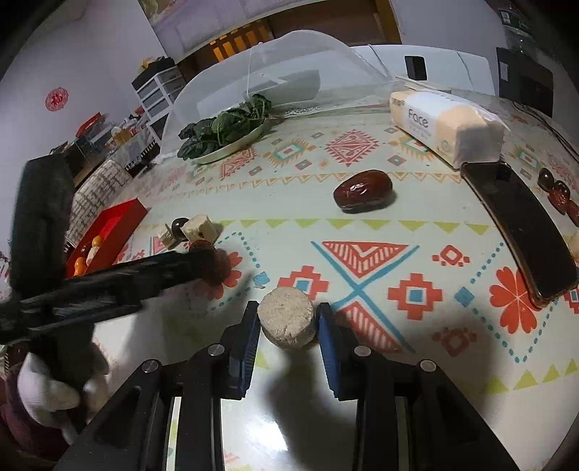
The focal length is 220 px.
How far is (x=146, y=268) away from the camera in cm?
10.1

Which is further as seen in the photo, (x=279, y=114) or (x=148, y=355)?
(x=279, y=114)

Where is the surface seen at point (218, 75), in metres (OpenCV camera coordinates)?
(-0.189, -0.485, 0.457)

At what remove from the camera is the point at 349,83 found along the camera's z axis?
1.020ft

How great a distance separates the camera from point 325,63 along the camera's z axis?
1.068ft

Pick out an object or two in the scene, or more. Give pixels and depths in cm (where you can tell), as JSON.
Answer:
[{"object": "tissue pack", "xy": [445, 126], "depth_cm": 15.2}, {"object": "red box", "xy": [105, 236]}, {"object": "mesh food cover", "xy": [289, 69]}, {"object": "pale round chunk", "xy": [286, 322], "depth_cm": 10.4}, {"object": "phone", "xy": [517, 232]}]

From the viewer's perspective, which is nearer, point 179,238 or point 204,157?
point 179,238

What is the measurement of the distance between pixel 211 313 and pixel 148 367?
107 mm

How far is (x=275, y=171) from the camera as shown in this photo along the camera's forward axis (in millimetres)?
274

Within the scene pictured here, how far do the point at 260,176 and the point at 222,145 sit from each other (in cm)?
16.1

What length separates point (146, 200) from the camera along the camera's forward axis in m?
0.40

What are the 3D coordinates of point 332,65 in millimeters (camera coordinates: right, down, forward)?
(91, -362, 317)

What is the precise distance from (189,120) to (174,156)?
119mm

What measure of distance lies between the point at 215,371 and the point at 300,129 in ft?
1.25

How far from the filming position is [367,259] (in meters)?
0.15

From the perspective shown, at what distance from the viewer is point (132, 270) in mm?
91

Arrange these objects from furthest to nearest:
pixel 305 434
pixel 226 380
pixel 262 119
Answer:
pixel 262 119, pixel 305 434, pixel 226 380

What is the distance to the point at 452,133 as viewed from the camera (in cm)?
14.7
